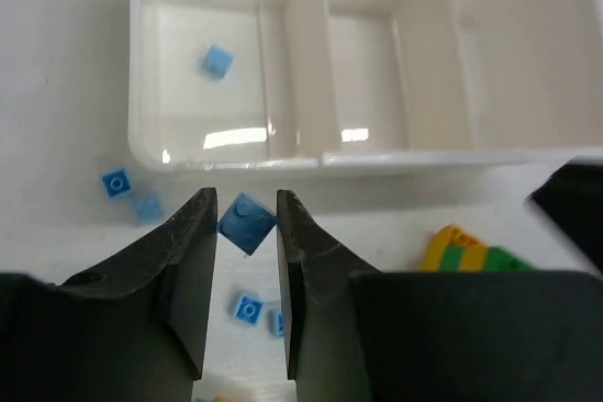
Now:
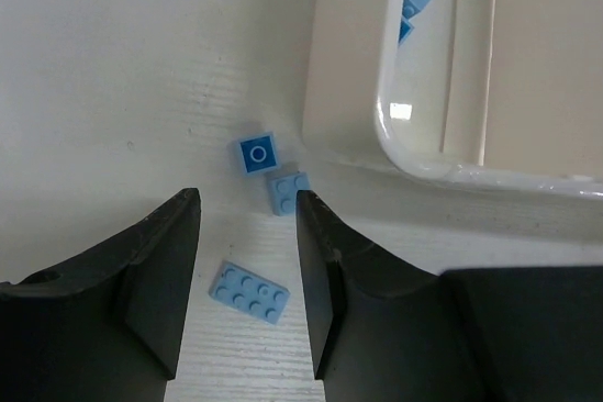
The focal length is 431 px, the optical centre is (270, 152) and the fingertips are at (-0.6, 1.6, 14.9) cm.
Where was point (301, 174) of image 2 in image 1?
[152, 192]
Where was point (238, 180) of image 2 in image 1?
[105, 204]
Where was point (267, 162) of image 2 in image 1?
[123, 187]
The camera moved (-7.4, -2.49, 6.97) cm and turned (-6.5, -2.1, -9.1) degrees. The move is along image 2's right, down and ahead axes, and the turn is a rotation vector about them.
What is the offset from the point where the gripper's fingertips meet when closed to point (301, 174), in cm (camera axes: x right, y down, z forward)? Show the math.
In image 1: (152, 192)
Lens distortion: small
Corrected for the turn = (152, 192) rotated by (6.5, 2.1, 9.1) degrees = (168, 125)
Disparity in x = 168 - 301 = -133 px
Pixels from centre = 168 - 270 = -102 px
Depth = (focal length · move right - pixels from centre · move ahead) / disparity = (431 · (-7.4) - (-102) · 6.97) / (-133) = (-3189.4 - (-710.94)) / (-133) = -2478.46 / (-133) = 18.6 cm
Right of the camera = (x - centre x) · depth / focal length = (301 - 270) · 18.6 / 431 = 1.3 cm
Down from the camera = (y - centre y) · depth / focal length = (174 - 152) · 18.6 / 431 = 0.9 cm
From the fingertips = (right, down, depth) - fingertips = (1.3, 0.9, 18.6) - (-0.6, 1.6, 14.9) = (1.9, -0.7, 3.7) cm
If I closed now, would that point be between the fingertips? no
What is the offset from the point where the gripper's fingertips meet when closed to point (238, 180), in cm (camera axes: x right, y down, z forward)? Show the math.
In image 1: (105, 204)
Lens distortion: small
Corrected for the turn = (105, 204) rotated by (6.5, 2.1, 9.1) degrees = (121, 130)
Disparity in x = 121 - 238 = -117 px
Pixels from centre = 121 - 270 = -149 px
Depth = (focal length · move right - pixels from centre · move ahead) / disparity = (431 · (-7.4) - (-149) · 6.97) / (-117) = (-3189.4 - (-1038.53)) / (-117) = -2150.87 / (-117) = 18.4 cm
Right of the camera = (x - centre x) · depth / focal length = (238 - 270) · 18.4 / 431 = -1.4 cm
Down from the camera = (y - centre y) · depth / focal length = (180 - 152) · 18.4 / 431 = 1.2 cm
From the fingertips = (right, down, depth) - fingertips = (-1.4, 1.2, 18.4) - (-0.6, 1.6, 14.9) = (-0.8, -0.4, 3.5) cm
If I closed now, would that point be between the fingertips? no
